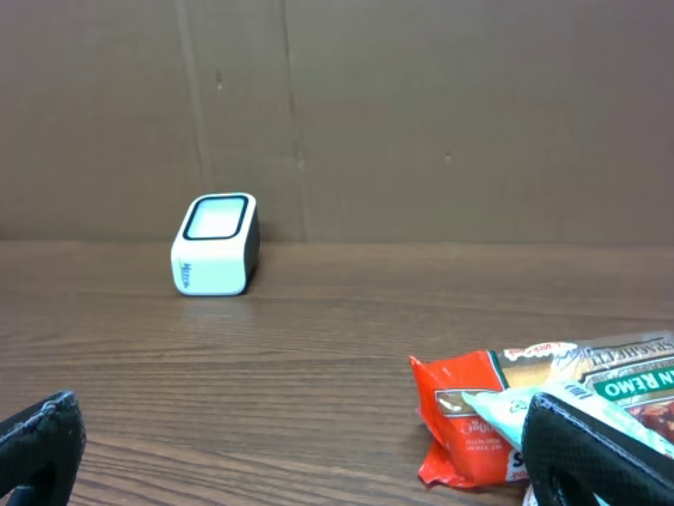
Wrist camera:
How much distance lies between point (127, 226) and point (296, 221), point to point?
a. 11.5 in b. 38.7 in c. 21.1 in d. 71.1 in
a
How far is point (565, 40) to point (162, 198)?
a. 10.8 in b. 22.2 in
b
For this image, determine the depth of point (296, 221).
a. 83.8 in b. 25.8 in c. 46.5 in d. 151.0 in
b
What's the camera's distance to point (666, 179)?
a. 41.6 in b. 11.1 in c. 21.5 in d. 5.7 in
c
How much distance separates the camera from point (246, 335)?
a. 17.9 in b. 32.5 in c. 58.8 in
a
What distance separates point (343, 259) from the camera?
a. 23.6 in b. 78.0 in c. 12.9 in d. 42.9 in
a
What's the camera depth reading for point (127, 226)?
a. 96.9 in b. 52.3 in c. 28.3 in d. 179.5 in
c
